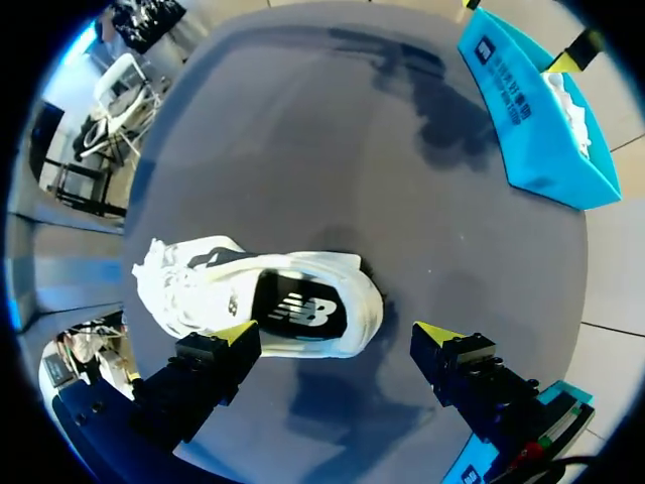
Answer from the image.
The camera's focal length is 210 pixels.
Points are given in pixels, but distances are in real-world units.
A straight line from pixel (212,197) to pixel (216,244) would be 7.4 cm long.
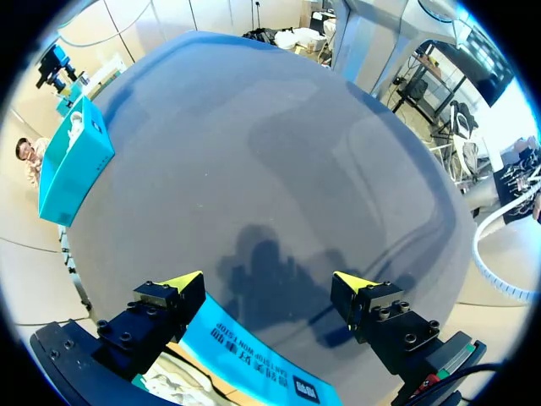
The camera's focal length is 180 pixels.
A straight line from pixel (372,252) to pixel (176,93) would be 62.8 cm long.
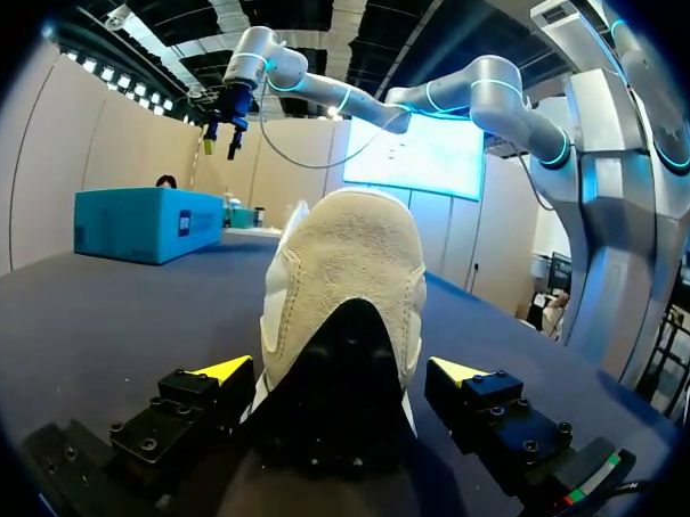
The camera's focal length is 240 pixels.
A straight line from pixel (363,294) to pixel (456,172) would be 176.8 cm long.
